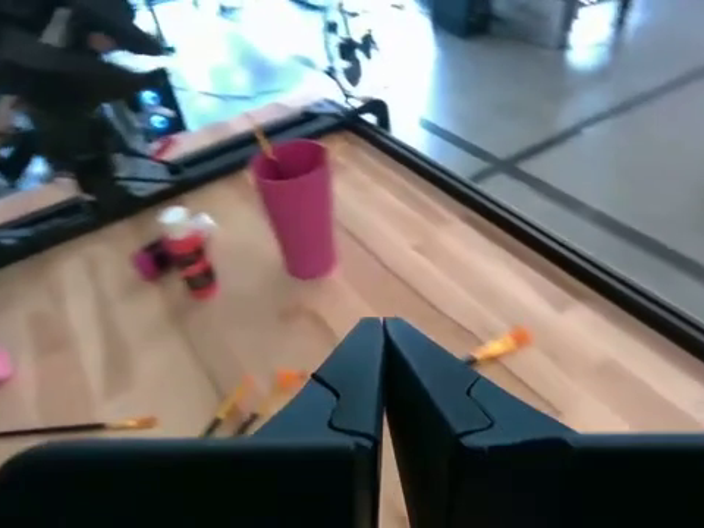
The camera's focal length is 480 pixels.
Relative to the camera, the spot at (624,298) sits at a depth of 438 millimeters.
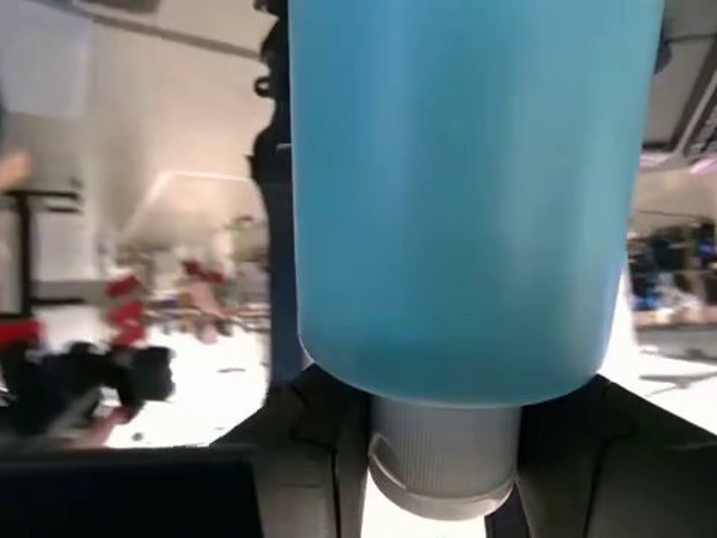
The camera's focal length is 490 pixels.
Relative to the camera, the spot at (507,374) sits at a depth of 67 millimeters.
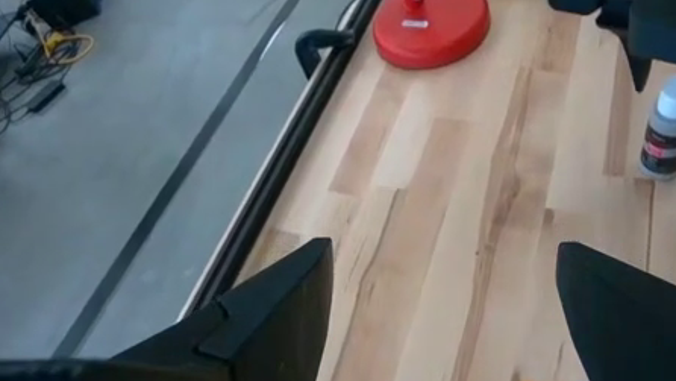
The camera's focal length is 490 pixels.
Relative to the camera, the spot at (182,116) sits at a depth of 2130 millimeters.
